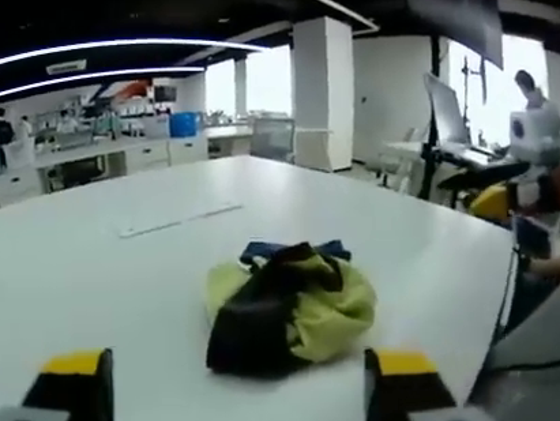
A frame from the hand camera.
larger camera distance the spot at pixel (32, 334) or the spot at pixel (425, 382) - the spot at pixel (32, 334)
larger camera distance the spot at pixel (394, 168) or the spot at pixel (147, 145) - the spot at pixel (394, 168)
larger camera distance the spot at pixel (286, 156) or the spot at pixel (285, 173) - the spot at pixel (286, 156)
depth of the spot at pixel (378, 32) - 14.9ft
